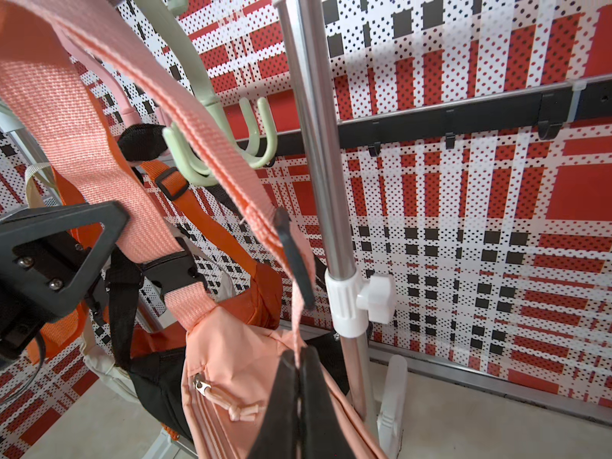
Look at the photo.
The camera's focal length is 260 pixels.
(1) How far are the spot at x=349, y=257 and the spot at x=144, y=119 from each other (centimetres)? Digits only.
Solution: 57.2
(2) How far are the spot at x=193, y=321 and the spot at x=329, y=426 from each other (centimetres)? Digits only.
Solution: 22.4
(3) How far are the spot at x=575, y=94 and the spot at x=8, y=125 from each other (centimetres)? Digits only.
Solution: 60.2
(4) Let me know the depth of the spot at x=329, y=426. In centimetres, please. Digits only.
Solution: 6.6
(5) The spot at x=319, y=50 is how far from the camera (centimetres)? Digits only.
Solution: 11.8
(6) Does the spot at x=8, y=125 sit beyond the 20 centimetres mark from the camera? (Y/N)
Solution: Y
